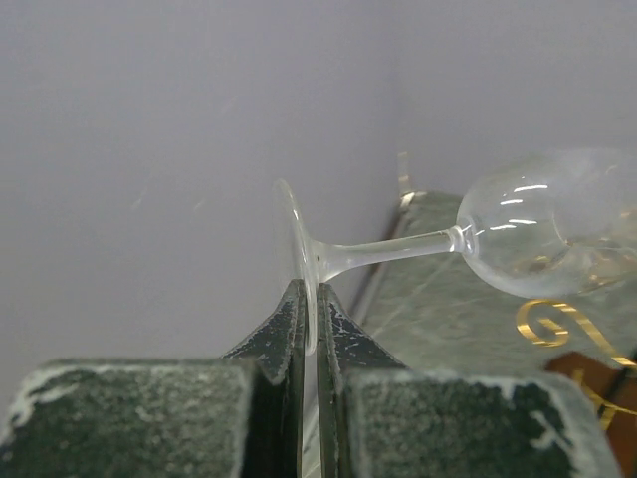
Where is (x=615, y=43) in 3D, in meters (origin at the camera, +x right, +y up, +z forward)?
(0.359, 0.239, 0.465)

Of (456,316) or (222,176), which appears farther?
(456,316)

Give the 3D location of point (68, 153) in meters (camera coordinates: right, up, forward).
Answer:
(-0.134, 0.047, 0.207)

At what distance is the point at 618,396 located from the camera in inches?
19.46

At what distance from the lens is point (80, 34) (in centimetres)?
19.9

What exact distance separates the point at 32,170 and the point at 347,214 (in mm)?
415

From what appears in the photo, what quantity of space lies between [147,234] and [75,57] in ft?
0.368

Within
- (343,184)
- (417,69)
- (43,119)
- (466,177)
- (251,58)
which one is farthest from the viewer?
(466,177)

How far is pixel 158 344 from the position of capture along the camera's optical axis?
0.297 metres

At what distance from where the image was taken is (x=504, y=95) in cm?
57.2

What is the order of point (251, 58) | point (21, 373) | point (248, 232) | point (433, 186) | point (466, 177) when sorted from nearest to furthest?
point (21, 373)
point (251, 58)
point (248, 232)
point (466, 177)
point (433, 186)

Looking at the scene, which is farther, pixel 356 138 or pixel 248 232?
pixel 356 138

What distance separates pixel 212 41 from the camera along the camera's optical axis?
276 millimetres

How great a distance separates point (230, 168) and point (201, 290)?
0.341 ft

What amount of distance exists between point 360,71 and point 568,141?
1.136 ft

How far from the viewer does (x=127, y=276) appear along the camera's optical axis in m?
0.258

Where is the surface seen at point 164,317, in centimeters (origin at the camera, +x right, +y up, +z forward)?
(-11.7, -5.8, 29.6)

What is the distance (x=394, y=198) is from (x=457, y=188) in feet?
0.419

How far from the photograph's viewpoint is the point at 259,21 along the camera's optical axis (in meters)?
0.313

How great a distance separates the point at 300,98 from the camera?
15.27 inches

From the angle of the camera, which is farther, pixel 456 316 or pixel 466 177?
pixel 466 177

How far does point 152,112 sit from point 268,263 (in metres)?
0.198

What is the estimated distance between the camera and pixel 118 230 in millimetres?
245
